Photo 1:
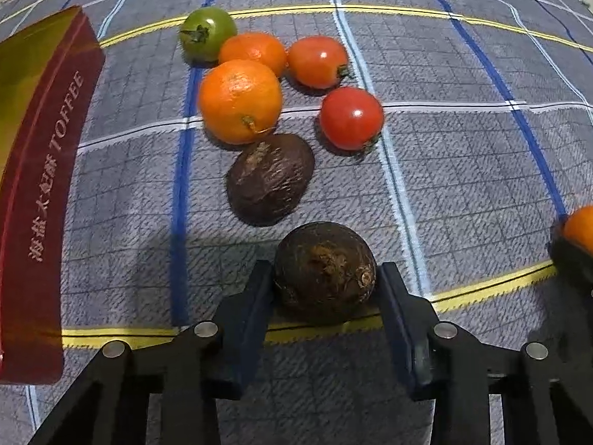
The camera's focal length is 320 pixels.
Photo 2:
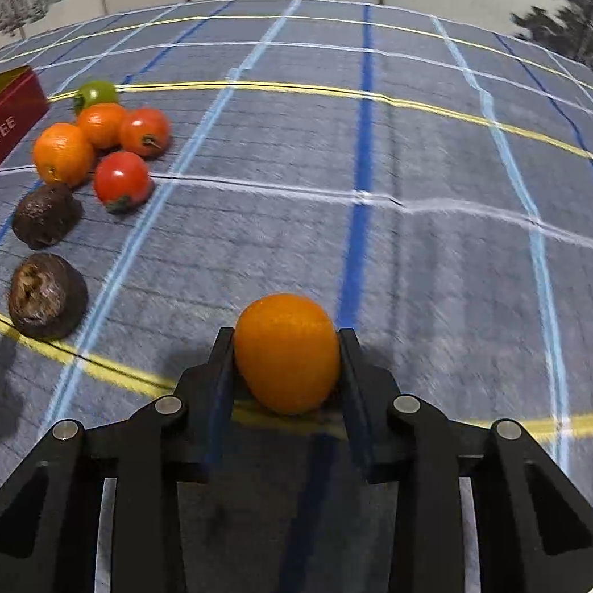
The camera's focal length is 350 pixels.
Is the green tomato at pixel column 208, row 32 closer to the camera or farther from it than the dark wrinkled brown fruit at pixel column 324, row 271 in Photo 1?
Farther.
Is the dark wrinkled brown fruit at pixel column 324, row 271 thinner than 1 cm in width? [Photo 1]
Nope.
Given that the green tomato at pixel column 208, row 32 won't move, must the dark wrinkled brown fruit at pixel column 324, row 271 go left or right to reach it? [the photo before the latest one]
Left.
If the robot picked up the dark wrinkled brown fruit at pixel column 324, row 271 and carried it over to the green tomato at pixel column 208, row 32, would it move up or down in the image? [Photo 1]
Up.
